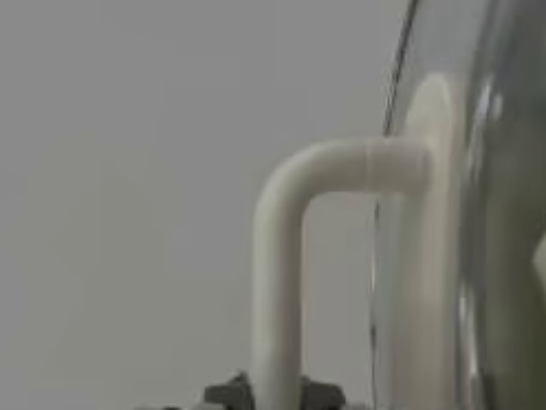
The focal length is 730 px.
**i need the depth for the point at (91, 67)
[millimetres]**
549 millimetres

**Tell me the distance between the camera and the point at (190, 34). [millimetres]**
561 millimetres

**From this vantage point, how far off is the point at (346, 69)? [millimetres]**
573 millimetres

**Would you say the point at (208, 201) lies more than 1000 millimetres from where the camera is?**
Nope

